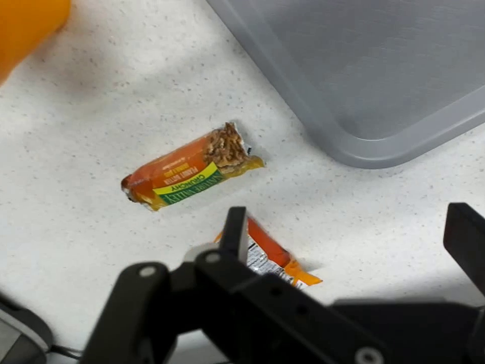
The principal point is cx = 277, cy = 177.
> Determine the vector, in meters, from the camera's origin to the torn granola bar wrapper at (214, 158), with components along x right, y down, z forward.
(-0.052, -0.016, 0.305)
